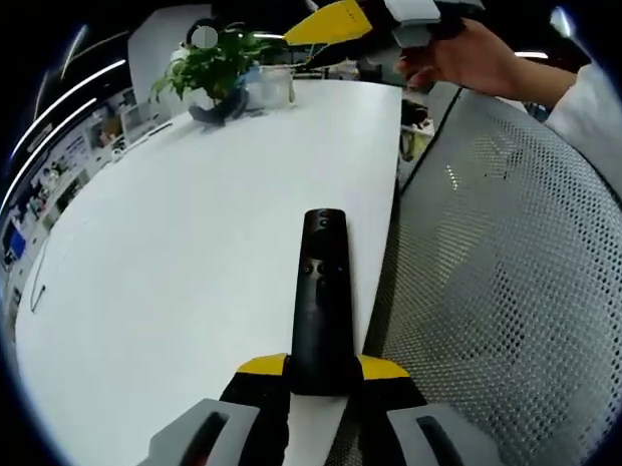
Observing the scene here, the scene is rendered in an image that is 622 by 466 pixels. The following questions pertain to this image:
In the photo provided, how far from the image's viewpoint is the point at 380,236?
0.606ft

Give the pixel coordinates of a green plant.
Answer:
(217, 63)

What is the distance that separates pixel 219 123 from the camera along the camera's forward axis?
18.77 inches

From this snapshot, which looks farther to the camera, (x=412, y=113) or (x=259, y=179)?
(x=412, y=113)

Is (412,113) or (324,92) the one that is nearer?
(324,92)

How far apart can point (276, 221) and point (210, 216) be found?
83mm

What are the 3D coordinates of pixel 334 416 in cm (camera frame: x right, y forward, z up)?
(1.2, 8.9, -10.7)

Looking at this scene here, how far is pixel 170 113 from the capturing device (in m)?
1.933

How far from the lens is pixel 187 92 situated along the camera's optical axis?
47.9 centimetres

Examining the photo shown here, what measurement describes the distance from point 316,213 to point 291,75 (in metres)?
0.558

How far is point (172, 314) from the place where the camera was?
14.4 centimetres

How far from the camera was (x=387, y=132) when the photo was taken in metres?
0.373

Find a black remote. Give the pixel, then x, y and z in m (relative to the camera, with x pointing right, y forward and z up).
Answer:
(322,305), at (0.006, 0.118, -0.042)

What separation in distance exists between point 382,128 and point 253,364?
453 millimetres

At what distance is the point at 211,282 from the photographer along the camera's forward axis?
0.540 feet

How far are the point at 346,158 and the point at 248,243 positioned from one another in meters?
0.188

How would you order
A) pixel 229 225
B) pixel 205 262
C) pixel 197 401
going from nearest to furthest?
pixel 197 401, pixel 205 262, pixel 229 225

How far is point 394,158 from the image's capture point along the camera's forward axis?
28.7 centimetres

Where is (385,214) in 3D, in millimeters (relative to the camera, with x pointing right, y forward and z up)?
(74, 203, 19)
